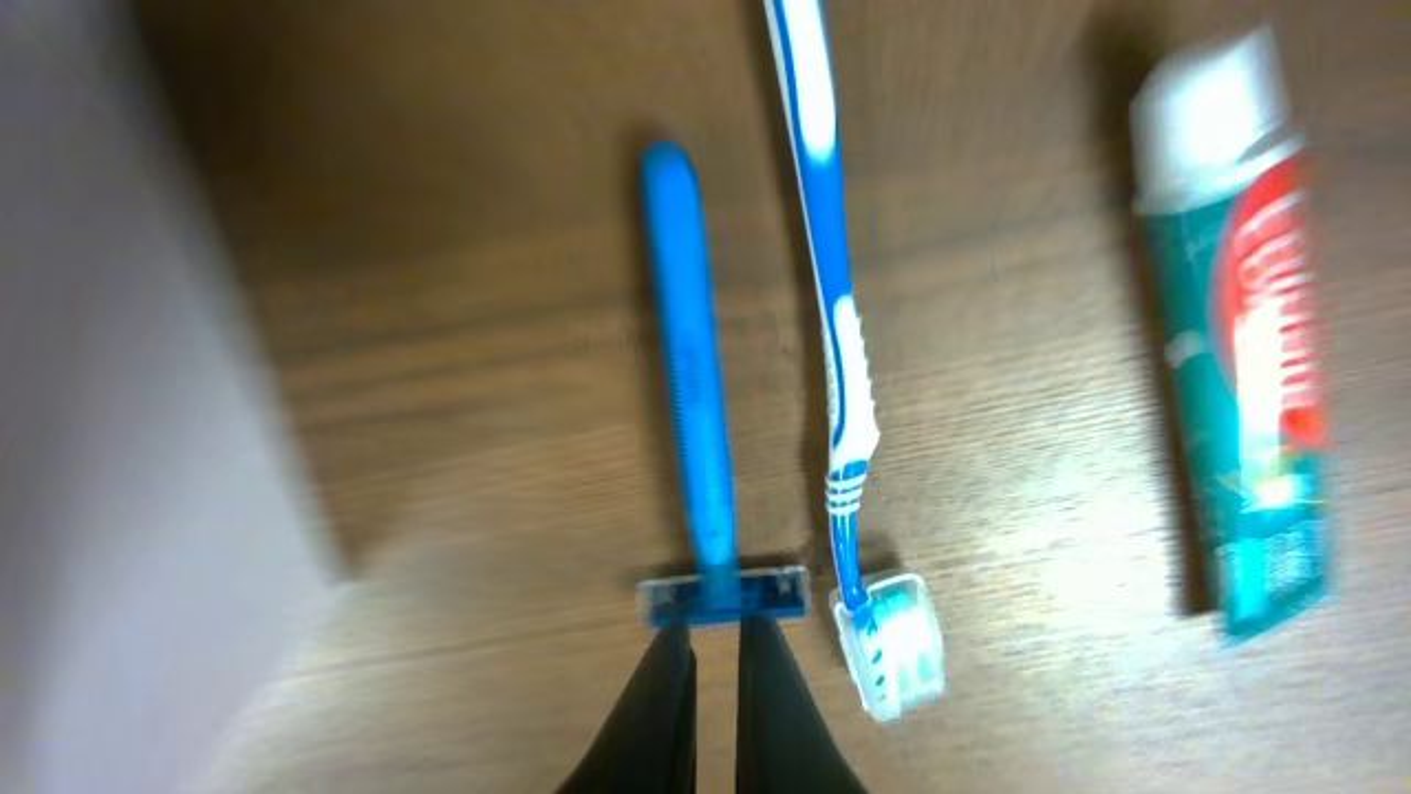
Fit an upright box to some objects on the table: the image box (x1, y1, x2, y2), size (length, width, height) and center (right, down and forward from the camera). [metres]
- green toothpaste tube: [1131, 29, 1329, 642]; [0.141, 0.038, 0.022]; [0.122, -0.005, 0.158] m

